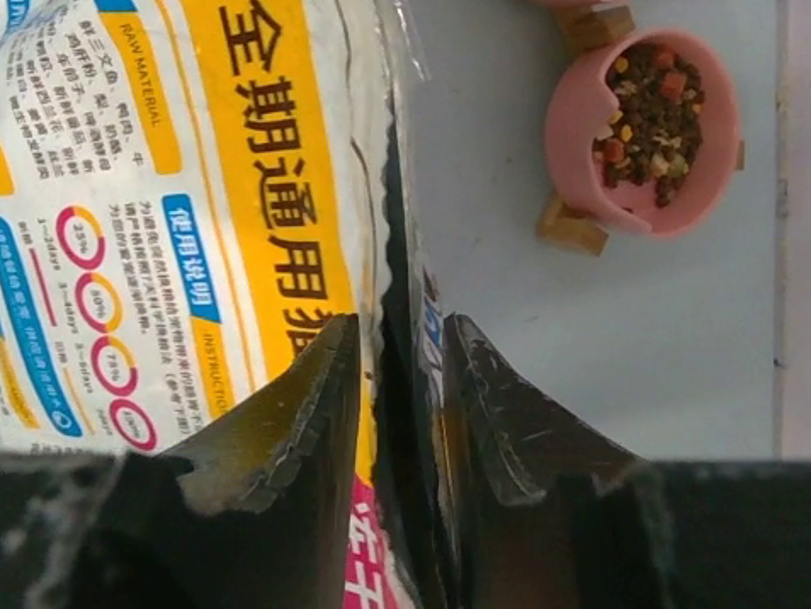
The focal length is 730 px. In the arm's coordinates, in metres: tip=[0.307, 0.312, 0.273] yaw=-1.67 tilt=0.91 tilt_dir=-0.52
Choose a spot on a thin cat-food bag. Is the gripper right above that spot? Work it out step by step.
Thin cat-food bag: pixel (170, 68)
Spot straight below the gripper: (173, 237)
Offset right in the image ≈ -0.037 m
Offset up in the image ≈ 0.055 m
Image right, in the arm's axes = (cos(yaw), sin(yaw)) = (cos(-1.67), sin(-1.67)) = (-0.099, -0.995)
Image up, in the arm's axes = (-sin(yaw), cos(yaw)) = (0.995, -0.099)
Move = offset right * image right + offset up * image up = -0.037 * (-0.099, -0.995) + 0.055 * (0.995, -0.099) = (0.058, 0.031) m
Goal = tip + move = (0.307, 0.312) + (0.058, 0.031) = (0.365, 0.343) m
Length of the move = sqrt(0.058^2 + 0.031^2) = 0.066 m
Lined up (within 0.02 m)? 0.066 >= 0.02, so no
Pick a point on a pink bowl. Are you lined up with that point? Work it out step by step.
Pink bowl: pixel (585, 102)
Spot straight below the gripper: (173, 237)
Offset right in the image ≈ 0.221 m
Offset up in the image ≈ 0.074 m
Image right, in the arm's axes = (cos(yaw), sin(yaw)) = (cos(-1.67), sin(-1.67)) = (-0.099, -0.995)
Image up, in the arm's axes = (-sin(yaw), cos(yaw)) = (0.995, -0.099)
Move = offset right * image right + offset up * image up = 0.221 * (-0.099, -0.995) + 0.074 * (0.995, -0.099) = (0.052, -0.227) m
Goal = tip + move = (0.307, 0.312) + (0.052, -0.227) = (0.359, 0.085) m
Length of the move = sqrt(0.052^2 + (-0.227)^2) = 0.233 m
Lined up (within 0.02 m)? 0.233 >= 0.02, so no
